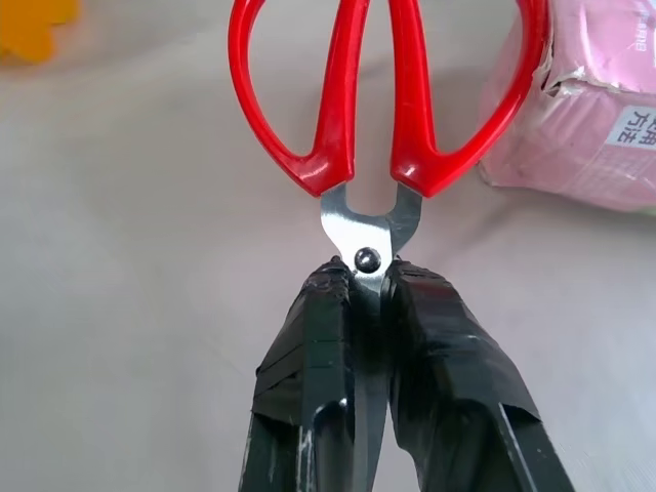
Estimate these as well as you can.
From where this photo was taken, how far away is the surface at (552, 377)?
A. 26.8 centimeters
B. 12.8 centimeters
B. 12.8 centimeters
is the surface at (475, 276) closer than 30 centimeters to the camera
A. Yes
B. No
A. Yes
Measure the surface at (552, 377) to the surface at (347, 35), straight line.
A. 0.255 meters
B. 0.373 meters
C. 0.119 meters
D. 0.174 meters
C. 0.119 meters
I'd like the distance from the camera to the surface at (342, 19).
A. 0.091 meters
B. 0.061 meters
A. 0.091 meters
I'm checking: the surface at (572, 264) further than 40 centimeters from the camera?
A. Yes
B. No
B. No
